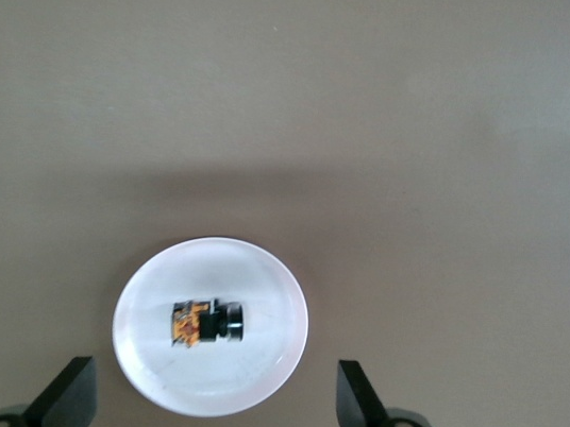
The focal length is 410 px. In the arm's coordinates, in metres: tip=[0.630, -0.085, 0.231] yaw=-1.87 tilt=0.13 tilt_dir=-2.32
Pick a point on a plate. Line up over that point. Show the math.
Plate: at (221, 377)
Going straight down, the gripper lands at: (204, 243)
Gap right in the image ≈ 0.013 m
Gap up in the image ≈ -0.147 m
Image right, in the arm's axes = (cos(yaw), sin(yaw)) = (cos(-1.87), sin(-1.87)) = (-0.295, -0.956)
Image up, in the arm's axes = (-sin(yaw), cos(yaw)) = (0.956, -0.295)
Move = gap right * image right + gap up * image up = 0.013 * (-0.295, -0.956) + (-0.147) * (0.956, -0.295) = (-0.144, 0.031) m
Goal = tip + move = (0.630, -0.085) + (-0.144, 0.031) = (0.486, -0.054) m
Distance to move = sqrt((-0.144)^2 + 0.031^2) = 0.147 m
Already lined up (within 0.02 m)? 0.147 >= 0.02, so no
